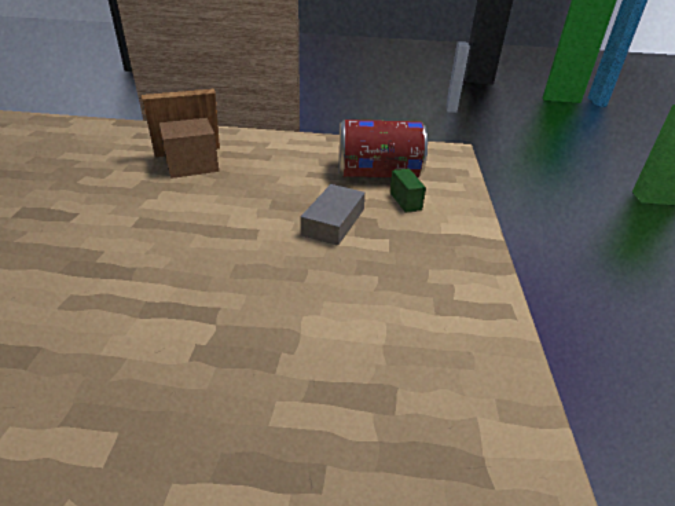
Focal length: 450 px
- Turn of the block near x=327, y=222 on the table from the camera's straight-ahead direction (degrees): 21
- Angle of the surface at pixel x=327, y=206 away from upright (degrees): 90
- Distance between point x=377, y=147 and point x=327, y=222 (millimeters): 145
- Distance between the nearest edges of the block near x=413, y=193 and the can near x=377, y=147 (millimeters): 10
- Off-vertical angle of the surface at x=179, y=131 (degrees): 89
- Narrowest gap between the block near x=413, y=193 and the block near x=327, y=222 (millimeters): 46
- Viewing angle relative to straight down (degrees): 53
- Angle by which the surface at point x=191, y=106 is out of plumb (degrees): 13
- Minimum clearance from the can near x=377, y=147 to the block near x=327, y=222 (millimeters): 45
